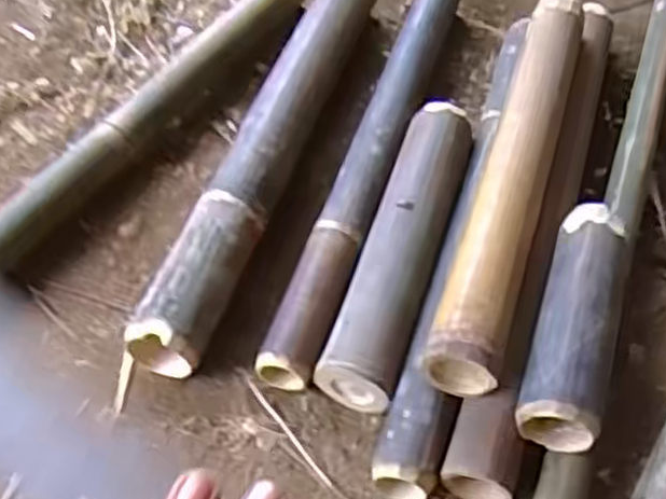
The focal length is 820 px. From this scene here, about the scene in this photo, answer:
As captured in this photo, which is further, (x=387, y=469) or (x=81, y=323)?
(x=81, y=323)

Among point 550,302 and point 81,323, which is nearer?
point 550,302

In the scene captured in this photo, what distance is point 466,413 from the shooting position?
642mm

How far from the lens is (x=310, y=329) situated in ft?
2.30

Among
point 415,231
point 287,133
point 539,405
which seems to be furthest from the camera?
point 287,133

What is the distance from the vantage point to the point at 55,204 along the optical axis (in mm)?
785

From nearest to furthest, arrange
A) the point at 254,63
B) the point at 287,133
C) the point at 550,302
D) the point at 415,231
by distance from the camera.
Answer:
1. the point at 550,302
2. the point at 415,231
3. the point at 287,133
4. the point at 254,63

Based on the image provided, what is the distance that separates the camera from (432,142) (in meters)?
0.80

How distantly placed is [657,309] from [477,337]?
0.22 metres

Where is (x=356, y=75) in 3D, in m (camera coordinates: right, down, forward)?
(0.026, -0.192, 0.915)

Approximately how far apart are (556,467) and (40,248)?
0.50 m

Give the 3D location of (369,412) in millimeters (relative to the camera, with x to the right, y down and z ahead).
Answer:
(31, 138, 694)

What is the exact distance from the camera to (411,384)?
66.0 centimetres

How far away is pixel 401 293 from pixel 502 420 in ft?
0.47

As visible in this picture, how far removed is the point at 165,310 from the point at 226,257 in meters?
0.08

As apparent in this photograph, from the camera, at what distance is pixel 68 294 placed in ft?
2.48

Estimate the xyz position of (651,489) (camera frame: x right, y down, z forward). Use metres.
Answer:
(0.230, 0.173, 0.585)

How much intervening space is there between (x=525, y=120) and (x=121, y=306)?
41.1 centimetres

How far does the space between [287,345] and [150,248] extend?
0.20 metres

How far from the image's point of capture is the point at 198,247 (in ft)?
2.37

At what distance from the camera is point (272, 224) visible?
783 millimetres

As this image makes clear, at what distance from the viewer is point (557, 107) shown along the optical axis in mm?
786

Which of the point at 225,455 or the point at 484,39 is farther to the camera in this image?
the point at 484,39
